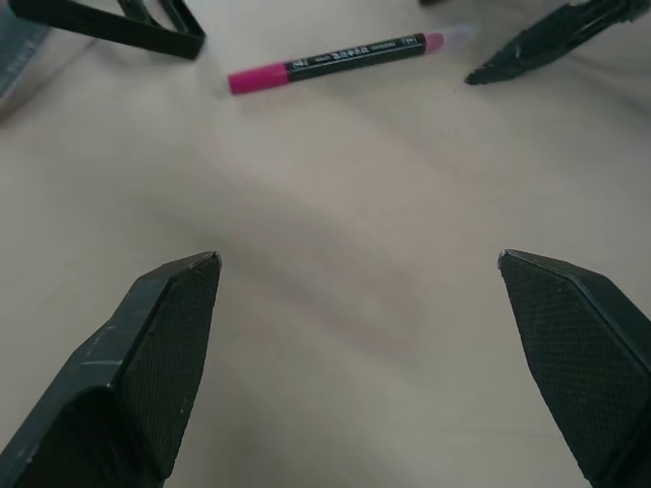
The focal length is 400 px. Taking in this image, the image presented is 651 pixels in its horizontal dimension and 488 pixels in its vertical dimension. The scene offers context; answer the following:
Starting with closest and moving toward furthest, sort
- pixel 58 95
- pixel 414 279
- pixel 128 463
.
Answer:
pixel 128 463, pixel 414 279, pixel 58 95

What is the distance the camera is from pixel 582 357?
6.9 cm

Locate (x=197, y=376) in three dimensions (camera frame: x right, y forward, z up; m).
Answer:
(-0.026, 0.083, -0.027)

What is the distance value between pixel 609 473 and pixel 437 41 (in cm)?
22.6

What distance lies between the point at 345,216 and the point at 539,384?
122mm

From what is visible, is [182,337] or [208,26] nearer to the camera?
[182,337]

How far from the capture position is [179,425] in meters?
0.07

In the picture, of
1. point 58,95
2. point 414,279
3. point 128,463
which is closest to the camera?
point 128,463

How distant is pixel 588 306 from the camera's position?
6.7cm

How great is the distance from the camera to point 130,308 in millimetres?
67

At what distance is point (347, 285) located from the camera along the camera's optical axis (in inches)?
7.05

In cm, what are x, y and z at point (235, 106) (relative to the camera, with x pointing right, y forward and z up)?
(-4.8, 21.6, 7.4)

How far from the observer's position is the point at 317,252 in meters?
0.18

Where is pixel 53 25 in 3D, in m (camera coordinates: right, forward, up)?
(-0.121, 0.178, 0.098)

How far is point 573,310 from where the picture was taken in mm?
71

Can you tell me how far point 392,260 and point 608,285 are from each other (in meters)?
0.12

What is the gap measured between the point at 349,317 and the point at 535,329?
3.73 inches

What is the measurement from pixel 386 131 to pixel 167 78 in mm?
125

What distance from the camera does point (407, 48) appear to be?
0.742ft

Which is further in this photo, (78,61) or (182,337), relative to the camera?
(78,61)

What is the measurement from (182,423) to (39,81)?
0.24 meters

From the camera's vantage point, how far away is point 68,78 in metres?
0.23
